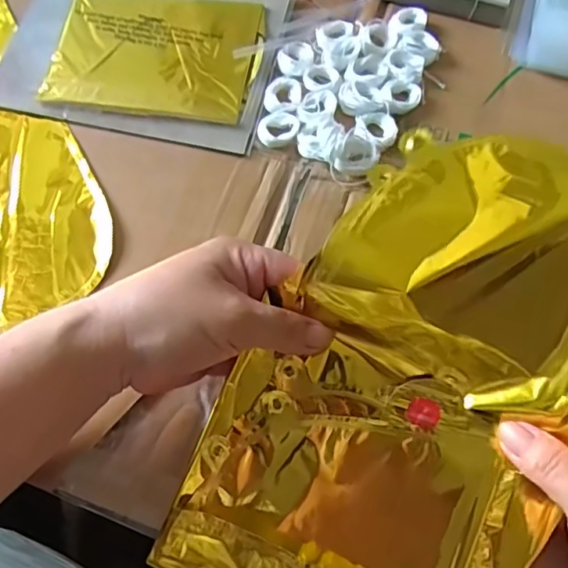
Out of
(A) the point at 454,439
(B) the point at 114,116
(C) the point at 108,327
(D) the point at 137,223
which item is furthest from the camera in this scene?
(B) the point at 114,116

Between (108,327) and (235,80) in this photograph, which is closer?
(108,327)

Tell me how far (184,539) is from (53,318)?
12.8cm

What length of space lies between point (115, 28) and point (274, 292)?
27.8cm

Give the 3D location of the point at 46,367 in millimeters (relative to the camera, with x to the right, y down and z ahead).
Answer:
(-104, 36, 250)

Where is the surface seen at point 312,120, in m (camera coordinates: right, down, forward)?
(0.019, -0.113, 0.420)

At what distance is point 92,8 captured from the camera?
0.47 m

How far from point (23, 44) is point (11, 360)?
0.997 feet

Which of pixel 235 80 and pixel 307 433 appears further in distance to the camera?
pixel 235 80

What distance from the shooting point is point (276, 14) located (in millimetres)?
471

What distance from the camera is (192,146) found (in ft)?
1.34

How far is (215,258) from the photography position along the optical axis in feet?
0.94

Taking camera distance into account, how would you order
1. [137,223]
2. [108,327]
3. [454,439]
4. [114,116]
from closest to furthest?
[108,327]
[454,439]
[137,223]
[114,116]

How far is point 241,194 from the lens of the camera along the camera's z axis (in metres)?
0.40

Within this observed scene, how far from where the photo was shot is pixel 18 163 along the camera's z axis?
15.91 inches

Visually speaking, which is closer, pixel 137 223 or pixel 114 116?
pixel 137 223

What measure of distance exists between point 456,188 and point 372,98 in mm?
164

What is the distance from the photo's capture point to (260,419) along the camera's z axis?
0.30 meters

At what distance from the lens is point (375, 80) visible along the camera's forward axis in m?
0.44

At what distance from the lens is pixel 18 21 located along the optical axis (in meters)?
0.46

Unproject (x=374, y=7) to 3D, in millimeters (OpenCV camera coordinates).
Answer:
(70, -219, 488)

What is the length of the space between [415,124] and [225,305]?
9.10 inches
